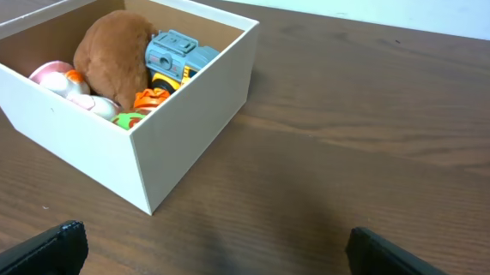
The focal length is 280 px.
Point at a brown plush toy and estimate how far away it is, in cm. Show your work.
Pixel: (109, 56)
Endpoints: (85, 34), (147, 70)
Apparent size = sqrt((147 - 85)^2 + (70 - 34)^2) = 72 px
True size: about 7.0 cm
Depth = focal length * true size / apparent size = 280 * 7.0 / 72 = 27.2 cm
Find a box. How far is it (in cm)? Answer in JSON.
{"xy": [137, 159], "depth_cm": 18.3}
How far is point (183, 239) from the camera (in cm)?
22.8
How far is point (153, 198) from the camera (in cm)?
23.0
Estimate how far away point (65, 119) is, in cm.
19.9
